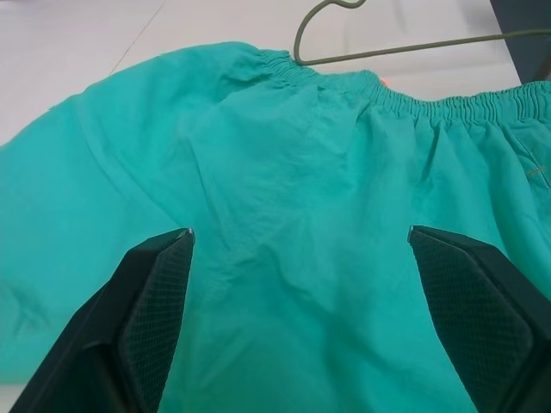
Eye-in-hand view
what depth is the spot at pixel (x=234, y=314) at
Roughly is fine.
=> The camera sees the spot at pixel (x=234, y=314) at a depth of 0.17 metres.
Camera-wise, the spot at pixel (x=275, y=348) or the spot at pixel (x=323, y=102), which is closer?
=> Weighing the spot at pixel (x=275, y=348) against the spot at pixel (x=323, y=102) for camera distance, the nearer is the spot at pixel (x=275, y=348).
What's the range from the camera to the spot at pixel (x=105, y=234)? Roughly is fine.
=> The spot at pixel (x=105, y=234) lies at roughly 0.20 metres from the camera.
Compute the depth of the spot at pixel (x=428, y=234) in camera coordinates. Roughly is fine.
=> The spot at pixel (x=428, y=234) is at a depth of 0.10 metres.
